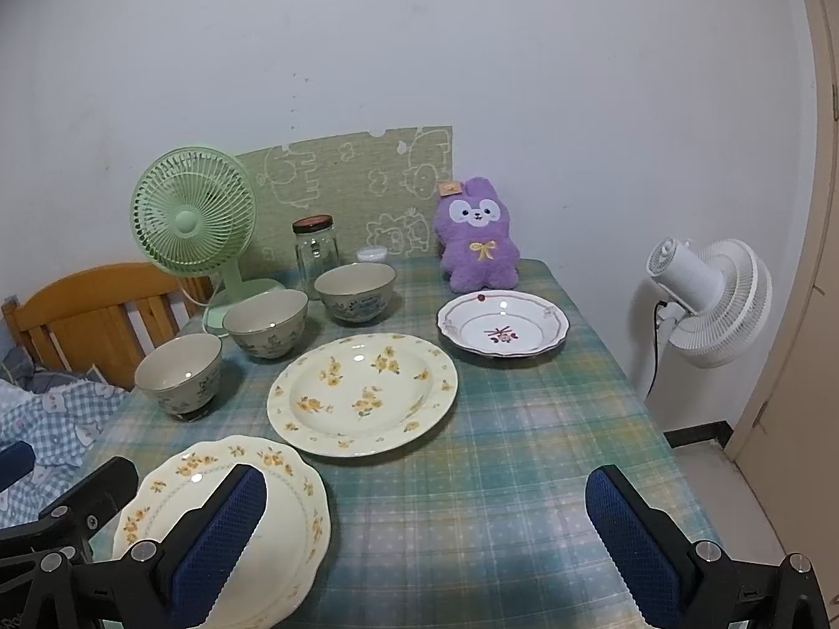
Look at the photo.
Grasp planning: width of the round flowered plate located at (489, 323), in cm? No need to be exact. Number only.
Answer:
17
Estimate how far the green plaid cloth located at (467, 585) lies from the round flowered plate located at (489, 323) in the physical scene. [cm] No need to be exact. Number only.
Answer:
37
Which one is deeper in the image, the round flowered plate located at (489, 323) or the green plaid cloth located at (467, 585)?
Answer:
round flowered plate
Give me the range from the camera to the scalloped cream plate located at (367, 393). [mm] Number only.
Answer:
435
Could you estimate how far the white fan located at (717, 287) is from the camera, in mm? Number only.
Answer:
585
